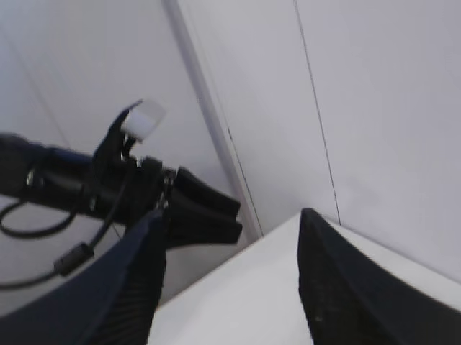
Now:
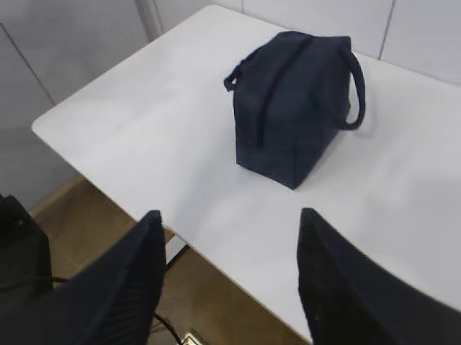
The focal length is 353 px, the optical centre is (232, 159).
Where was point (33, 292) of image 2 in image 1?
out of view
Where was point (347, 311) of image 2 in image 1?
on the gripper
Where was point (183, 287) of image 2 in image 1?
out of view
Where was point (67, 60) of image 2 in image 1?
hidden
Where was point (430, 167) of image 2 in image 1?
out of view
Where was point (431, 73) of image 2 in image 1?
out of view
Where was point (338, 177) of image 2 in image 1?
out of view
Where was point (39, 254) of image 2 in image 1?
out of view
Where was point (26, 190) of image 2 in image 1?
out of view
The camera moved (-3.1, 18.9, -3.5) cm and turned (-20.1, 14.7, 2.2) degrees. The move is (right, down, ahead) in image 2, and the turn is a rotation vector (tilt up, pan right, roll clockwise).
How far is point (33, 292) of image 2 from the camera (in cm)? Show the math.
In image 1: out of view, so can't triangulate
Depth by eye ≈ 53.2 cm
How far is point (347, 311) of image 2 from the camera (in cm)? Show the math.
In image 1: it moves with the camera, so can't triangulate
Depth by eye ≈ 7.4 cm
